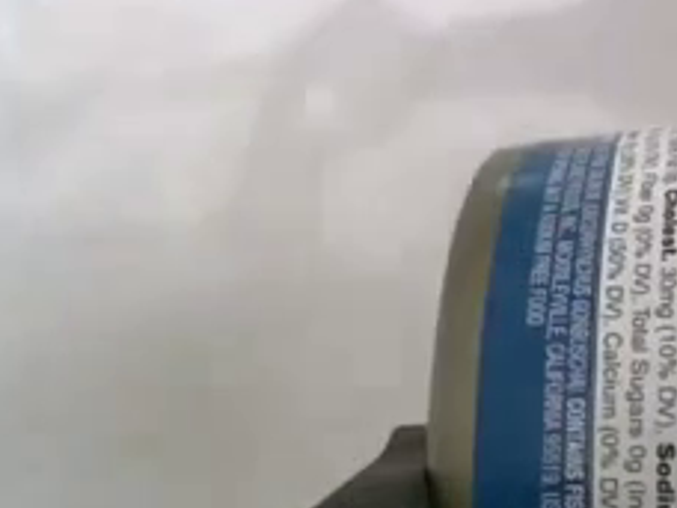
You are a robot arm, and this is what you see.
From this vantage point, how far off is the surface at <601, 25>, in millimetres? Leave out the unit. 262
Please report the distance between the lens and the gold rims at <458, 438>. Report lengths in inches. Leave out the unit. 3.3
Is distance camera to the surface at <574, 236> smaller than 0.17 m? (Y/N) Y
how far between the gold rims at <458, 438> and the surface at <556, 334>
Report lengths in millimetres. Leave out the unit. 13
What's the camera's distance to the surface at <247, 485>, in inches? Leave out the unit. 6.8
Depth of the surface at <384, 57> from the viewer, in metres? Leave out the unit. 0.201
